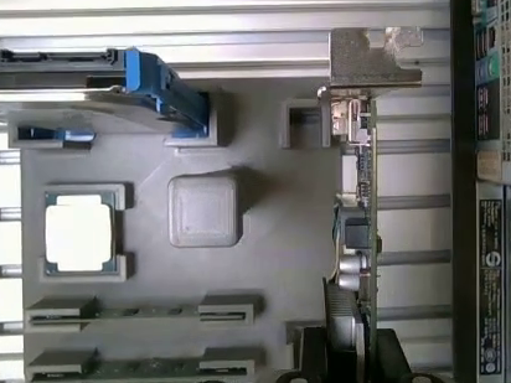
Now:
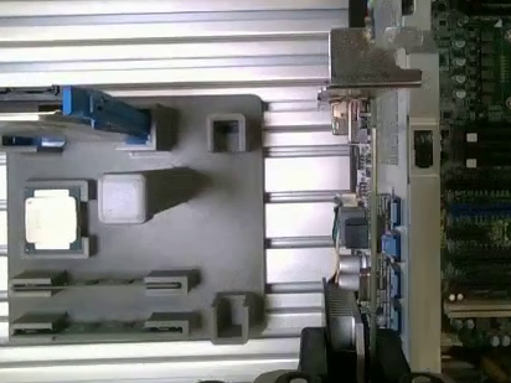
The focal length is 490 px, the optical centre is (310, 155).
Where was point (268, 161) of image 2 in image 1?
[345, 160]
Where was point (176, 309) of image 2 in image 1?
[235, 343]
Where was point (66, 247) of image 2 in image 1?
[98, 267]
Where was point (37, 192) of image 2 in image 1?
[61, 199]
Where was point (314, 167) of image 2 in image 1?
[402, 167]
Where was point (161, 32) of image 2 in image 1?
[214, 0]
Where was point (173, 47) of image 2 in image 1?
[228, 18]
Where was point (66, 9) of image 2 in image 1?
out of view
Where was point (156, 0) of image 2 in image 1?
out of view
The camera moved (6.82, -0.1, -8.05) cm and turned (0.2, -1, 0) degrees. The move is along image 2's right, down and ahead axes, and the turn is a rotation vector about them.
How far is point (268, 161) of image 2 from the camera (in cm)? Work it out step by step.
Match in image 1: (345, 160)
Lens distortion: small
Without the rotation = (345, 160) rotated by (-0.2, 1, 0) degrees = (354, 162)
Parallax in x = 354 − 268 = 86 px
Pixels from centre = 354 − 310 = 44 px
Depth = (focal length × move right − pixels from centre × move ahead) ÷ parallax = (490 × 6.82 − 44 × (-8.05)) ÷ 86 = (3341.8 − (-354.2)) ÷ 86 = 3696 ÷ 86 = 43.0 cm
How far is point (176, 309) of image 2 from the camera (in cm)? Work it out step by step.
Match in image 1: (235, 343)
Lens distortion: small
Without the rotation = (235, 343) rotated by (-0.2, 1, 0) degrees = (244, 344)
Parallax in x = 244 − 176 = 68 px
Pixels from centre = 244 − 310 = -66 px
Depth = (focal length × move right − pixels from centre × move ahead) ÷ parallax = (490 × 6.82 − (-66) × (-8.05)) ÷ 68 = (3341.8 − 531.3) ÷ 68 = 2810.5 ÷ 68 = 41.3 cm
